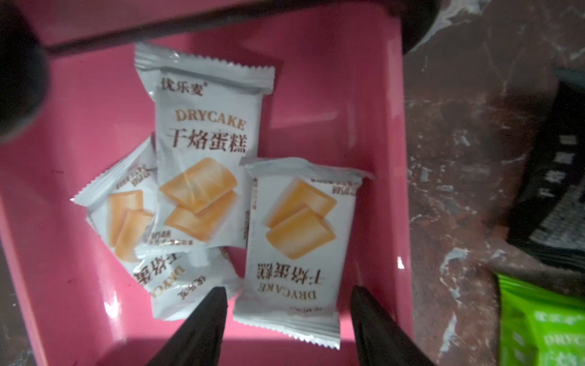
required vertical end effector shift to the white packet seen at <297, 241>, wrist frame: Up: 0.029 m.
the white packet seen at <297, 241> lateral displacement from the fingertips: Right: 0.003 m.
